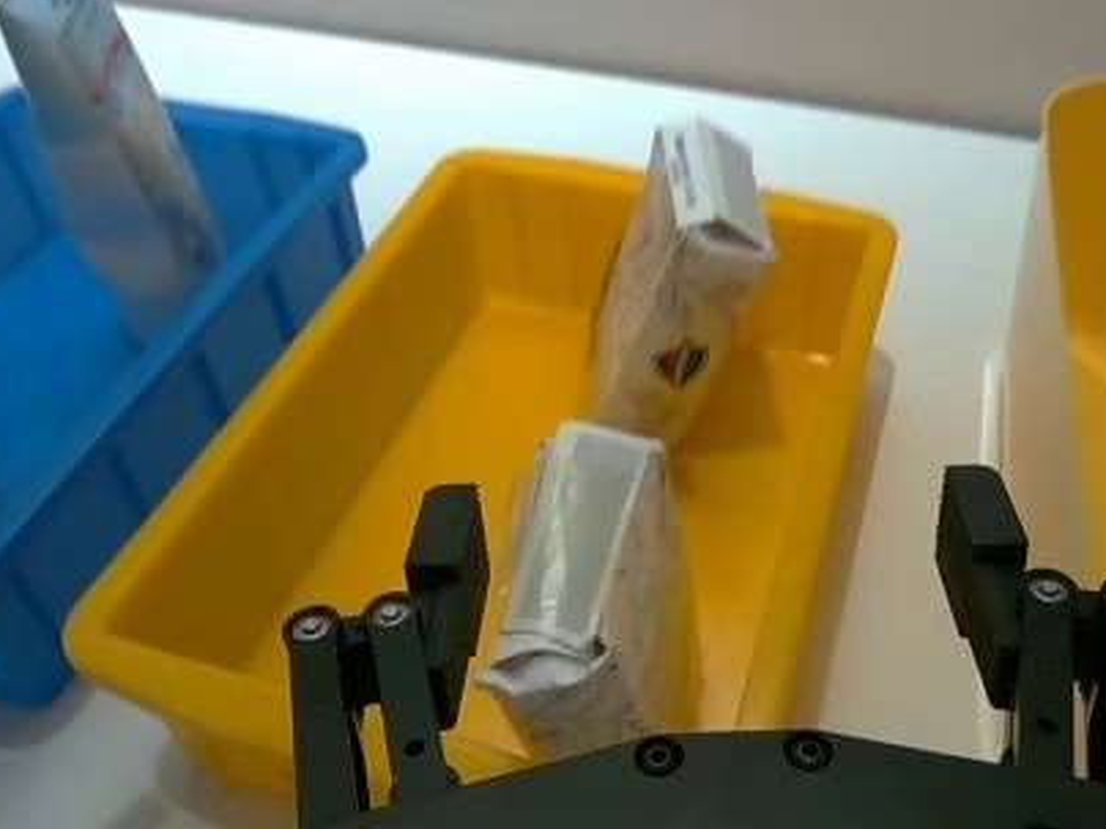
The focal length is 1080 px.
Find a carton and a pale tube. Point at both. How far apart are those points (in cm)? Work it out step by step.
Carton: pixel (677, 285), depth ≈ 34.2 cm
Pale tube: pixel (94, 91), depth ≈ 34.9 cm
Gap across the image ≈ 20.1 cm
Depth gap = 34.9 - 34.2 = 0.7 cm
Straight-line distance = √(gap across the image² + depth gap²) = √(20.1² + 0.7²) = 20.1 cm
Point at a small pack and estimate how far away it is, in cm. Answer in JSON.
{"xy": [589, 586], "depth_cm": 20.2}
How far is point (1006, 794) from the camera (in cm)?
11.2
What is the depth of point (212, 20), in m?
0.660
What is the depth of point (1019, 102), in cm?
57.7
